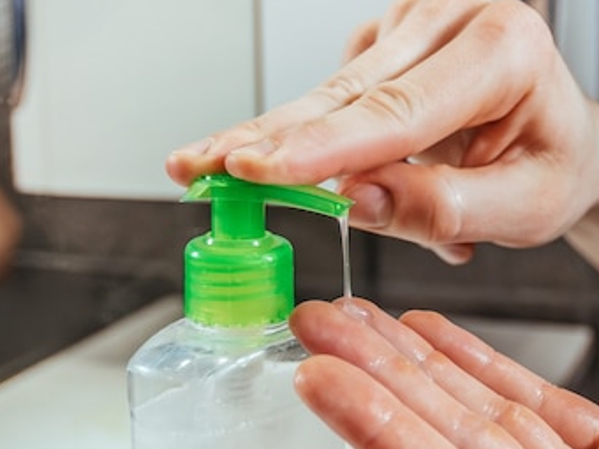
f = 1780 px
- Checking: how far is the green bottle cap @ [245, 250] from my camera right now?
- Roughly 20.8 in.
